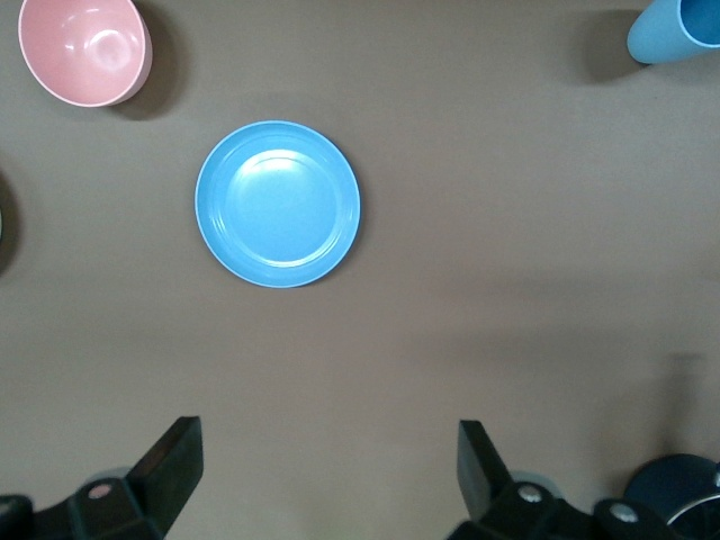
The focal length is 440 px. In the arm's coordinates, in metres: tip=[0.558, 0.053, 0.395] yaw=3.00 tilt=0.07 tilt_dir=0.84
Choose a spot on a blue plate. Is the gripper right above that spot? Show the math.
Blue plate: at (276, 194)
Going straight down, the gripper lands at: (363, 265)
Error right in the image ≈ -0.105 m
Error up in the image ≈ 0.089 m
Image right, in the arm's axes = (cos(yaw), sin(yaw)) = (cos(3.00), sin(3.00)) = (-0.990, 0.141)
Image up, in the arm's axes = (-sin(yaw), cos(yaw)) = (-0.141, -0.990)
Move = error right * image right + error up * image up = -0.105 * (-0.990, 0.141) + 0.089 * (-0.141, -0.990) = (0.091, -0.103) m
Goal = tip + move = (0.558, 0.053) + (0.091, -0.103) = (0.649, -0.050) m
Distance to move = sqrt(0.091^2 + (-0.103)^2) = 0.137 m
Lined up (within 0.02 m)? 0.137 >= 0.02, so no
